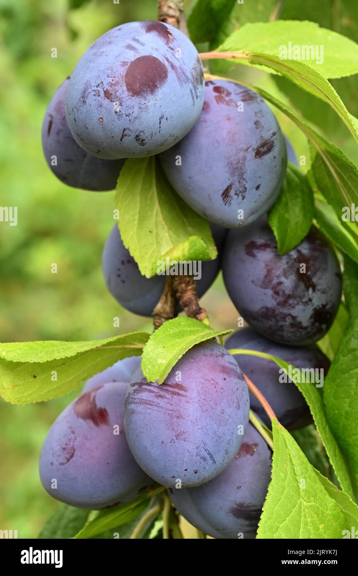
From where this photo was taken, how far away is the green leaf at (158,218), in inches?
Estimated at 12.5 inches.
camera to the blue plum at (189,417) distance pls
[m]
Roughly 0.270 metres.
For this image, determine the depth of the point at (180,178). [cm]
Looks like 30.3 centimetres.
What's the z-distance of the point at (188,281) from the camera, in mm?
The point at (188,281) sits about 313 millimetres away.
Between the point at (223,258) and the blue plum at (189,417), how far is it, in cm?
approx 8.7 centimetres
